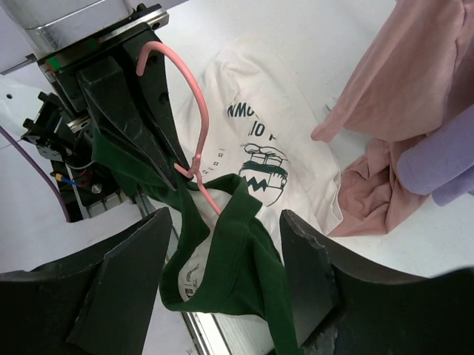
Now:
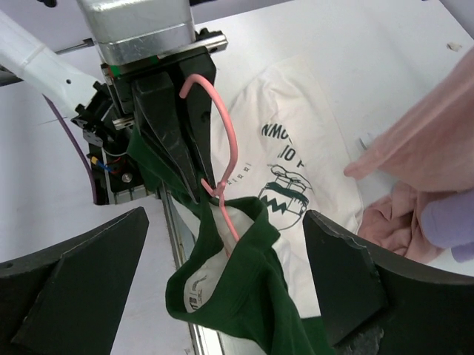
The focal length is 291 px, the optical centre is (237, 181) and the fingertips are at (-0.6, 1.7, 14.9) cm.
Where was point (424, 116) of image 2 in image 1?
[376, 60]
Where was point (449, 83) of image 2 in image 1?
[394, 18]
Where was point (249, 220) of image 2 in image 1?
[229, 195]
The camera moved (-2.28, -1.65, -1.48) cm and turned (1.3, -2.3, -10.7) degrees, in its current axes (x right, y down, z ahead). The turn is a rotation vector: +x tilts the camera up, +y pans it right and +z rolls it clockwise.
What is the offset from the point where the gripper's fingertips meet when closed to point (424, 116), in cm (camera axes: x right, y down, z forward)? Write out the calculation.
Same point in image 1: (376, 60)
Lens distortion: small
Corrected for the turn = (376, 60) rotated by (-1.3, 2.3, 10.7) degrees = (409, 94)
Shift in y = 94 - 116 = -22 px
Pixels from centre = 94 - 181 = -87 px
Depth = (focal length * move down - pixels from centre * move ahead) / shift = (291 * (-1.65) - (-87) * (-1.48)) / (-22) = (-480.15 - 128.76) / (-22) = -608.91 / (-22) = 27.7 cm
Right of the camera: about 18.0 cm
Down from the camera: about -6.3 cm
From the fingertips = (right, down, depth) - fingertips = (18.0, -6.3, 27.7) - (-0.6, 1.7, 14.9) = (18.6, -8.0, 12.8) cm
If I closed now, would that point be between the fingertips? no
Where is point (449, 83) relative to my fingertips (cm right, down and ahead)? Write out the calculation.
Same point in image 1: (394, 18)
Lens distortion: small
Corrected for the turn = (394, 18) rotated by (-1.3, 2.3, 10.7) degrees = (435, 56)
Shift in y = 56 - 83 = -27 px
Pixels from centre = 56 - 181 = -125 px
Depth = (focal length * move down - pixels from centre * move ahead) / shift = (291 * (-1.65) - (-125) * (-1.48)) / (-27) = (-480.15 - 185) / (-27) = -665.15 / (-27) = 24.6 cm
Right of the camera: about 18.3 cm
Down from the camera: about -8.4 cm
From the fingertips = (right, down, depth) - fingertips = (18.3, -8.4, 24.6) - (-0.6, 1.7, 14.9) = (18.9, -10.1, 9.7) cm
If I closed now, would that point be between the fingertips? no
